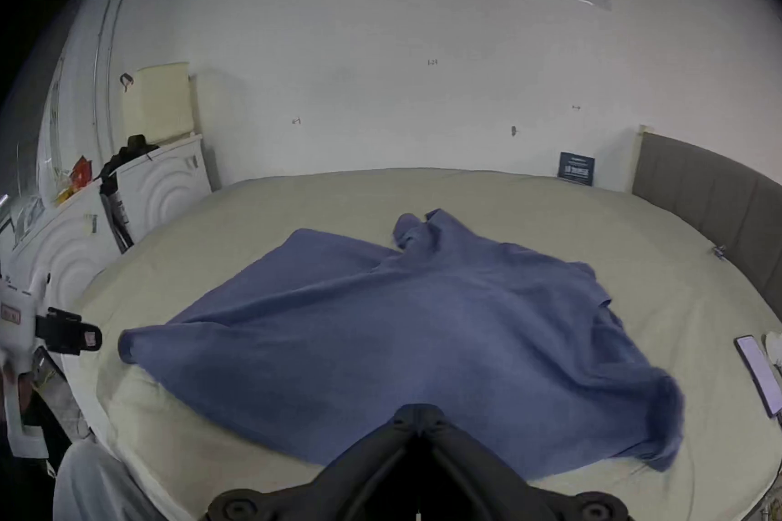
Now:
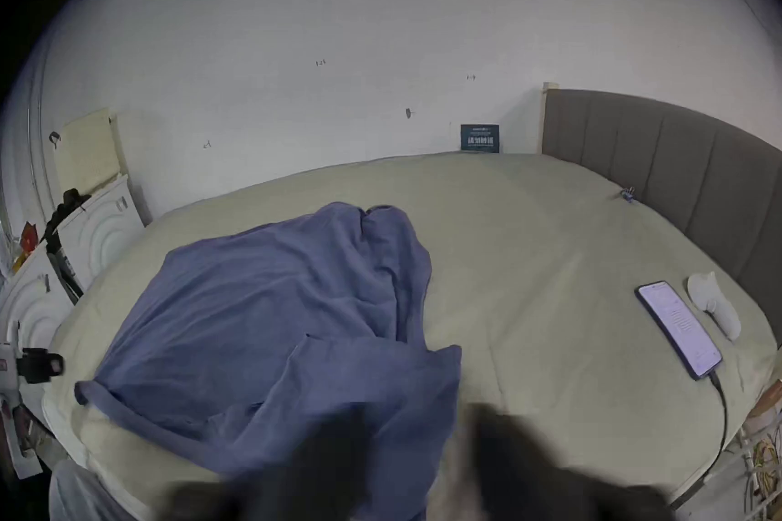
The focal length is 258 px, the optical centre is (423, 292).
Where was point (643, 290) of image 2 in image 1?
[739, 341]
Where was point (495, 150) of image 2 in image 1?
[589, 183]
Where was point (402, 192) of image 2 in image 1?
[530, 211]
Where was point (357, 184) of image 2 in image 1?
[475, 192]
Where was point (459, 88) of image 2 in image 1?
[563, 116]
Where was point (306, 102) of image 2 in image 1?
[412, 99]
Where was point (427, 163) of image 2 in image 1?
[535, 185]
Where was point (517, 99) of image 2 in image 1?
[614, 136]
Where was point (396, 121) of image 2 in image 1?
[499, 137]
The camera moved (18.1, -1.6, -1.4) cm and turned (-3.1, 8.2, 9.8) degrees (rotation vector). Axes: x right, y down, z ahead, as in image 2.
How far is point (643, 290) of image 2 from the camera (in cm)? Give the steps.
Match in image 1: (739, 341)
Lens distortion: too large to triangulate
Depth by eye ≈ 29.1 cm
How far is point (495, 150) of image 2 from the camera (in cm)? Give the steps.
Match in image 1: (589, 183)
Lens distortion: too large to triangulate
Depth by eye ≈ 103.1 cm
